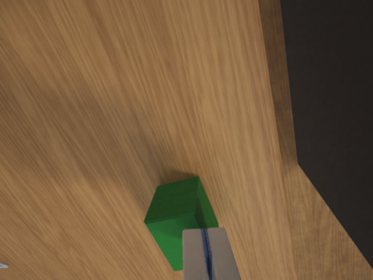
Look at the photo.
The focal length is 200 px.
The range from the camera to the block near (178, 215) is 0.128m.
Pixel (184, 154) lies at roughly 0.154m from the camera.
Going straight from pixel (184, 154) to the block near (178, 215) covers 0.046m.
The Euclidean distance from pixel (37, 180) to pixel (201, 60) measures 0.182m.
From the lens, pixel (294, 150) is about 0.986m away.
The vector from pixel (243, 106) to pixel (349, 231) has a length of 0.749m.
